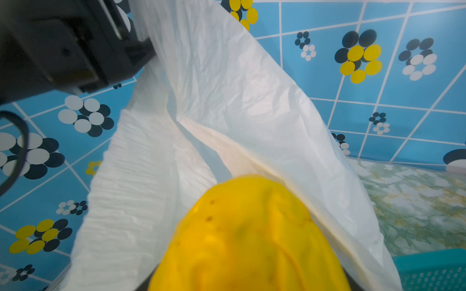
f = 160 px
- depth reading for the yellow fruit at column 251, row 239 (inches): 2.5
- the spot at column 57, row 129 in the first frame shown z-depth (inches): 15.8
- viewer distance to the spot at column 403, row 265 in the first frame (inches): 9.1
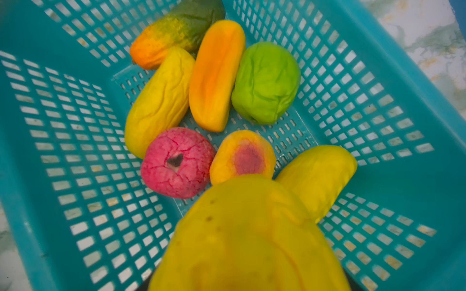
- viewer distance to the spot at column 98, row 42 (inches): 7.2
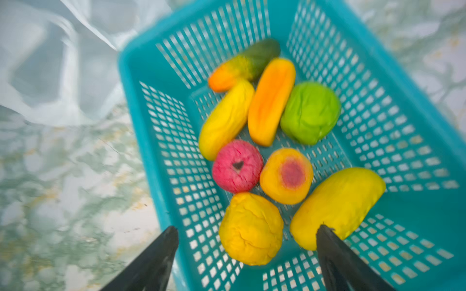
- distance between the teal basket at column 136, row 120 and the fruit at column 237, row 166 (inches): 4.8
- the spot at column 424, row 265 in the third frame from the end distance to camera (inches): 9.0
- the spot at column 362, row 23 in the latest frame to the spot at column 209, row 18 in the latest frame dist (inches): 7.2
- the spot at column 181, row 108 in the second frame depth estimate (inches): 7.2
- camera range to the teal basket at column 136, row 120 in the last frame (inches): 7.0
